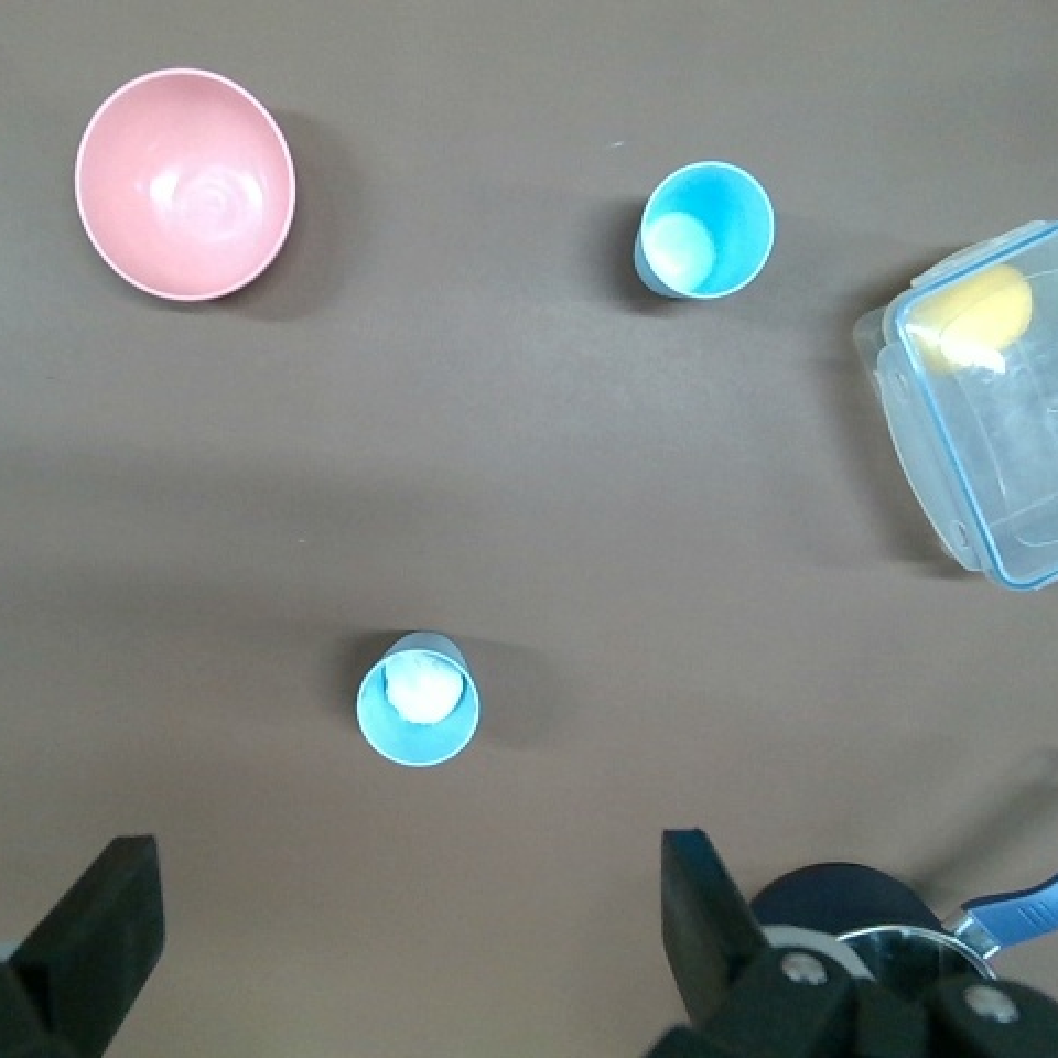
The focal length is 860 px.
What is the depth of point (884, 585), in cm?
59.4
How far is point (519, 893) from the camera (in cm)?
63.6
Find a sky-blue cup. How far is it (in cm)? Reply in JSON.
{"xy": [708, 219], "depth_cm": 54.5}
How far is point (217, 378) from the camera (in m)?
0.58
